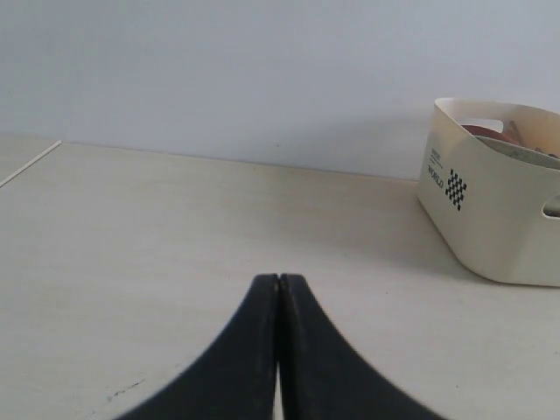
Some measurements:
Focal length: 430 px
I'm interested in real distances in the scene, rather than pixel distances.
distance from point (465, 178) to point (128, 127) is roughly 0.473 m
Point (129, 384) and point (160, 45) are 0.440 m apart.
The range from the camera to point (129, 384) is 0.312 m.
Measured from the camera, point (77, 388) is 0.306 m away.
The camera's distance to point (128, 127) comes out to 0.653 m.
